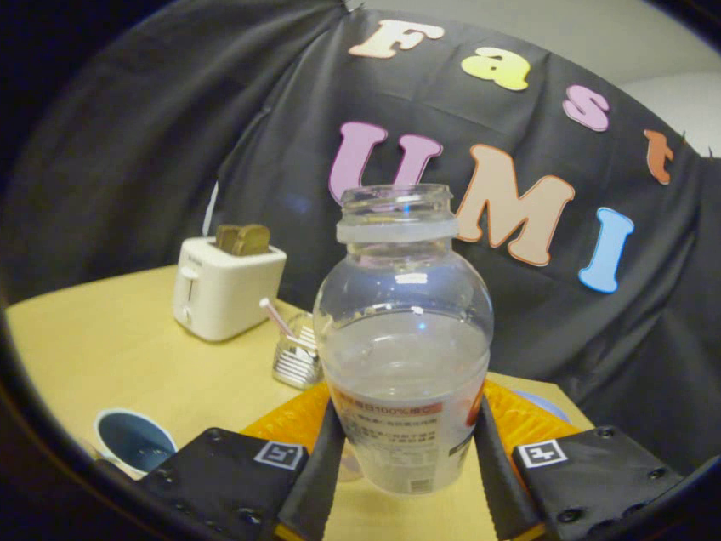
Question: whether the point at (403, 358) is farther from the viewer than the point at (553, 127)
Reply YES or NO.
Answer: NO

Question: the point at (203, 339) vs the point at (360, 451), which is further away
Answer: the point at (203, 339)

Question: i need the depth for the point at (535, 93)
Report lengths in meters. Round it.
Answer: 0.58 m

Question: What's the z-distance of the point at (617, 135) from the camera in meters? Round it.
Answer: 0.53 m

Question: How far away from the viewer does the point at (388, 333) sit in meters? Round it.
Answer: 0.08 m

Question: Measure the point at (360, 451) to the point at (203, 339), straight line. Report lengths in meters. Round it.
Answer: 0.43 m

